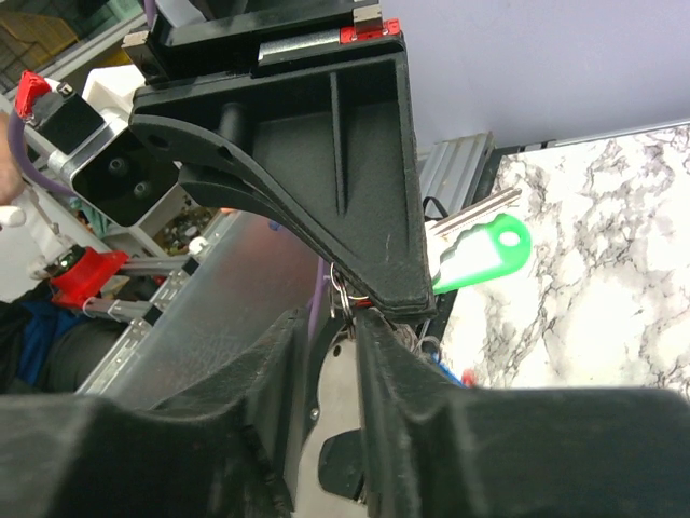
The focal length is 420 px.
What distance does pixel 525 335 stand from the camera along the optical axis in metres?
0.388

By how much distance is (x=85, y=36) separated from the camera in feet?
6.020

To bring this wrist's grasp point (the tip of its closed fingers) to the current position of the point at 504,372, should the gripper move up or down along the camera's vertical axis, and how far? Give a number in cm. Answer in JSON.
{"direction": "down", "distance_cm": 7.9}

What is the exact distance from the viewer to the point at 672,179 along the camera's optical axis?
0.427 meters

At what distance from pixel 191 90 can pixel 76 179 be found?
70mm

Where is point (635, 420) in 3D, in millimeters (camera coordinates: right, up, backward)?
(21, -12, -31)

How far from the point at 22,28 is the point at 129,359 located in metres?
1.719

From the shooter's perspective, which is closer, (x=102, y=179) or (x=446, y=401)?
(x=446, y=401)

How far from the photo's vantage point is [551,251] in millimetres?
439

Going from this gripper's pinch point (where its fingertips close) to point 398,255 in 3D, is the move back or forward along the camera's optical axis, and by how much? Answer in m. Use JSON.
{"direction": "back", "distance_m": 0.029}

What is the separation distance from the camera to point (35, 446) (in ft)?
0.101

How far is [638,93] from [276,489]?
624 mm

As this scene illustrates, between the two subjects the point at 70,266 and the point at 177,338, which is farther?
the point at 70,266

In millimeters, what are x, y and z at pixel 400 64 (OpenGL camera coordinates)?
(16, 62, -132)

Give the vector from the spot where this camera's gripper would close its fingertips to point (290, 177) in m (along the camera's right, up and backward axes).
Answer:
(-0.013, 0.048, 0.009)

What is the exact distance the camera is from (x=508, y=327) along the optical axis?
1.319 ft

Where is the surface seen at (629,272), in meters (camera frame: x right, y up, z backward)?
(0.255, -0.009, -0.380)

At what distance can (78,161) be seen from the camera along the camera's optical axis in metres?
0.174

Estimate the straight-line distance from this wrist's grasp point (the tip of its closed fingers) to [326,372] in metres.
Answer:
0.338

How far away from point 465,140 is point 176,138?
595mm

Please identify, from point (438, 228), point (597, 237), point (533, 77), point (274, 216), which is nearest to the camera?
point (438, 228)

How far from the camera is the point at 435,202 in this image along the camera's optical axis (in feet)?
1.699

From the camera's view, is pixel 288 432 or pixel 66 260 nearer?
pixel 288 432

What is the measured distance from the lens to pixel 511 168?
566mm

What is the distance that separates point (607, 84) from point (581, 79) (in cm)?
3.1

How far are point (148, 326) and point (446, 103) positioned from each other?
0.625 m

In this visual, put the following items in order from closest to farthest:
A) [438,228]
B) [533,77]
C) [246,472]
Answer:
[246,472] → [438,228] → [533,77]
